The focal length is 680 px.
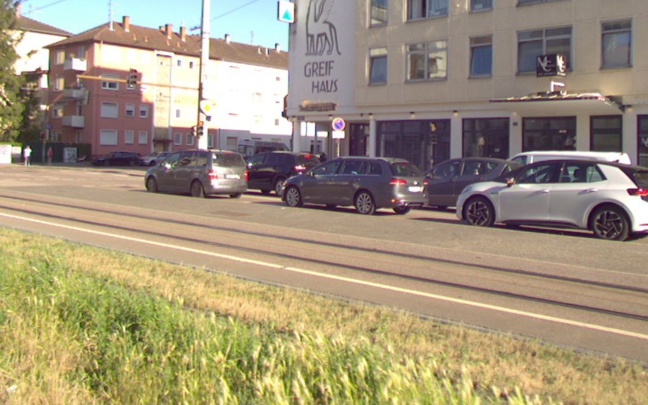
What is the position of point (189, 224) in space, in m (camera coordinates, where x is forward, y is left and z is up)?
(12.59, 2.47, -0.37)

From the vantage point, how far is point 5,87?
2435 inches

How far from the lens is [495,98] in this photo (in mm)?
28620

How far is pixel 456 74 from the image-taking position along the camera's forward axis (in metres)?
29.5

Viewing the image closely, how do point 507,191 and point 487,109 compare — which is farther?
point 487,109

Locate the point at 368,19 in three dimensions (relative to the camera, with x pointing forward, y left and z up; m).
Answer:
(32.84, -2.18, 8.73)

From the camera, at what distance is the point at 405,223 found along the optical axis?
43.1ft

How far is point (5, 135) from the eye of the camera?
62973mm

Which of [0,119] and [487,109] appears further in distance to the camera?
[0,119]

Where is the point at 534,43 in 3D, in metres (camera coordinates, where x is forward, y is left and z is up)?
(27.68, -8.72, 6.39)

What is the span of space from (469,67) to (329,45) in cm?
874

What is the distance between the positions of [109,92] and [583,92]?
54646 mm

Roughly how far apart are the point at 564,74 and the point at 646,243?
1694cm

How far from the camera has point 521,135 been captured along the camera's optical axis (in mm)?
28096

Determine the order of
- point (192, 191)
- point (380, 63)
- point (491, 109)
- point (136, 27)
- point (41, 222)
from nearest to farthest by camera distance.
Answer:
1. point (41, 222)
2. point (192, 191)
3. point (491, 109)
4. point (380, 63)
5. point (136, 27)

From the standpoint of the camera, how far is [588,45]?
1001 inches

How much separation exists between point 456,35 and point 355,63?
5901 mm

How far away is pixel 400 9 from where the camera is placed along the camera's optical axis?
103ft

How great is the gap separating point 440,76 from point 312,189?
1357cm

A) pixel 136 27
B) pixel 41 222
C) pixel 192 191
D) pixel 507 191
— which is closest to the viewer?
pixel 41 222

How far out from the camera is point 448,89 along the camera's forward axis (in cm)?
2981

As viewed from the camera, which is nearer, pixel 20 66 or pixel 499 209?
pixel 499 209

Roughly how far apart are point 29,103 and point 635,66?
179ft
